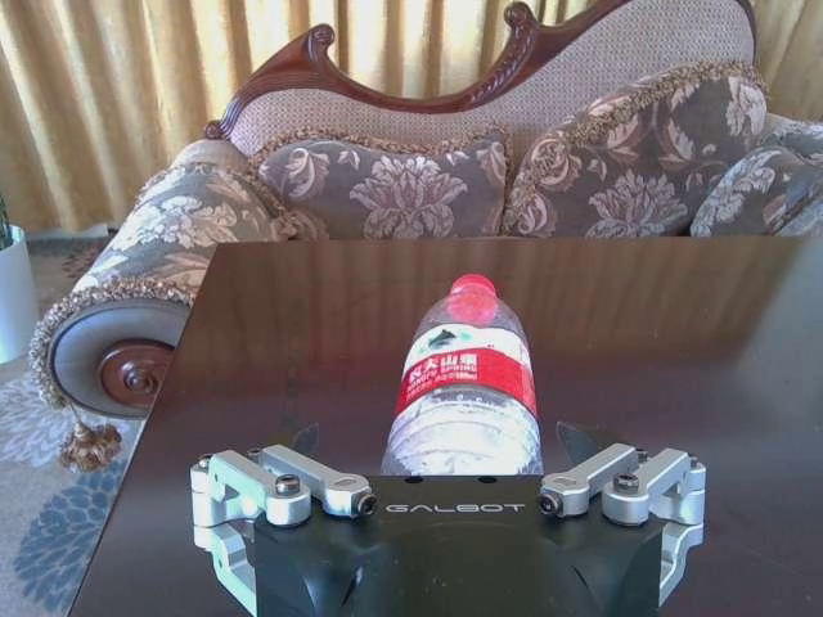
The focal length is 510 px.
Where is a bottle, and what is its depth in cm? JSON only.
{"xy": [467, 405], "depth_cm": 20.5}
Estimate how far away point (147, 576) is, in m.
0.206
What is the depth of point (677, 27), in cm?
145.4
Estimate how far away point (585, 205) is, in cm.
138.7
